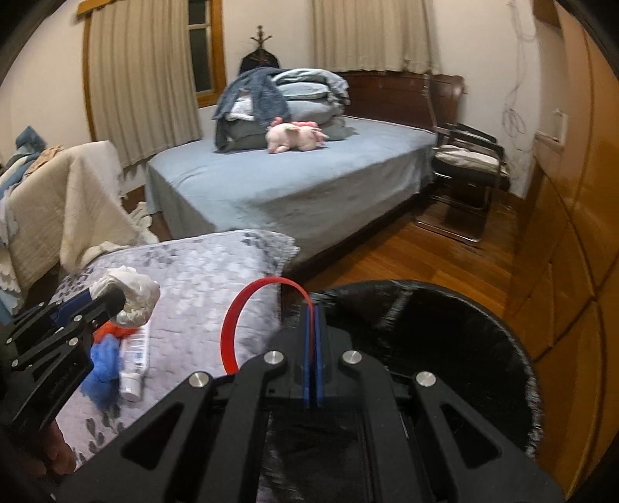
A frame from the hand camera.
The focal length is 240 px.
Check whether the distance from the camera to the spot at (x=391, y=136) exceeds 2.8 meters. No
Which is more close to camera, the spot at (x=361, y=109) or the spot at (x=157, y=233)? spot at (x=157, y=233)
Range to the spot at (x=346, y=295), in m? 0.29
